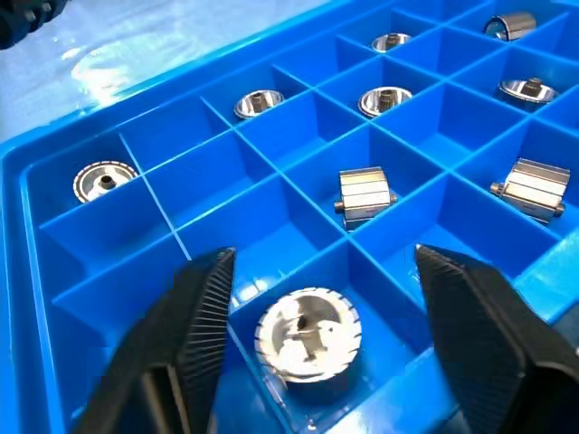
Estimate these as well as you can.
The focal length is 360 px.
What's the range from the camera to the spot at pixel (x=33, y=319)?
A) 5.6 centimetres
B) 8.3 centimetres
C) 12.3 centimetres
C
Along the viewing direction, how far away is the spot at pixel (x=291, y=209)?
A) 17.6 centimetres
B) 3.8 centimetres
C) 8.2 centimetres
A
Tell me if the spot at pixel (x=448, y=259) is nearer to the camera than 4 centimetres.
A) Yes
B) No
B
